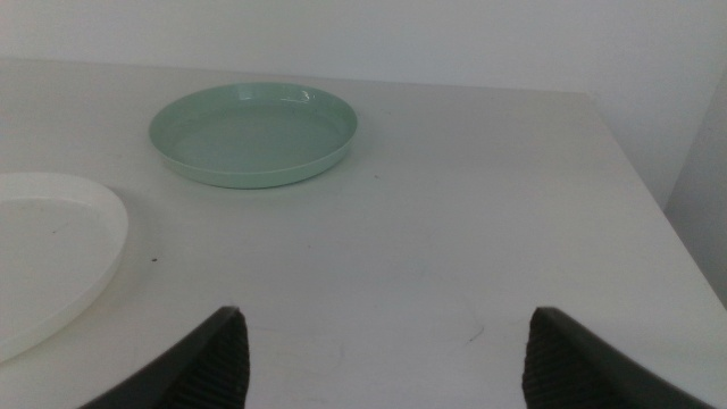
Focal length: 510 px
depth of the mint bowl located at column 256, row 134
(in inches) Somewhere near 19.2 inches.
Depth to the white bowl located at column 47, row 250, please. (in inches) The camera is 13.5 inches from the white bowl located at column 47, row 250.
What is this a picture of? A pale tabletop holds a shallow green round dish and a partly visible white one, with two dark gripper fingers at the bottom edge.
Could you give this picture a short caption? Two shallow dishes on a pale table
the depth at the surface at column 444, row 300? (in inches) The camera is 12.7 inches from the surface at column 444, row 300.
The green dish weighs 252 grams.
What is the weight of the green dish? 252 grams
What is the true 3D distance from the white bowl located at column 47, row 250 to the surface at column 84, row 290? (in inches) The distance is about 2.7 inches.
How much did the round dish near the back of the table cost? Can't tell from the photo.
